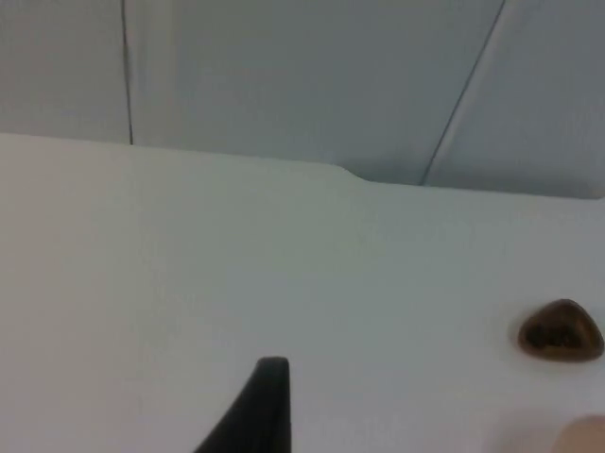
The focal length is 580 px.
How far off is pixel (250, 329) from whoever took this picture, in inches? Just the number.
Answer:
23.1
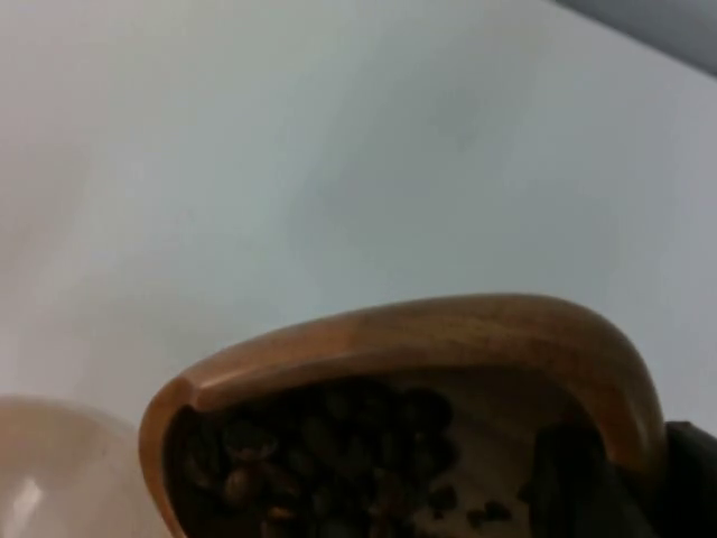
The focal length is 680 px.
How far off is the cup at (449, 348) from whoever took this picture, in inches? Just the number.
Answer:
4.4
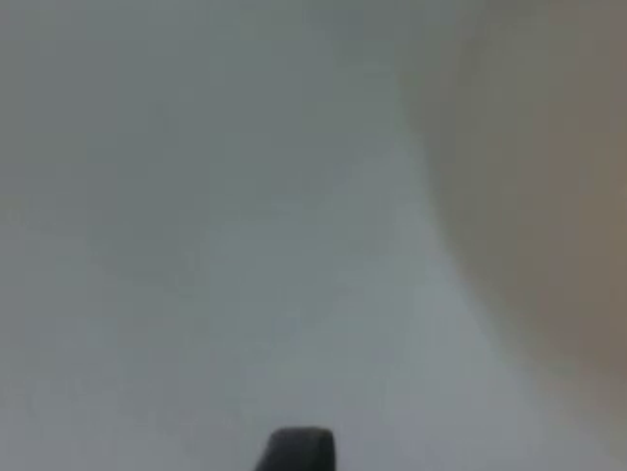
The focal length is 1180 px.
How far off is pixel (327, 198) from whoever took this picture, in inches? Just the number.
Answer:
9.4
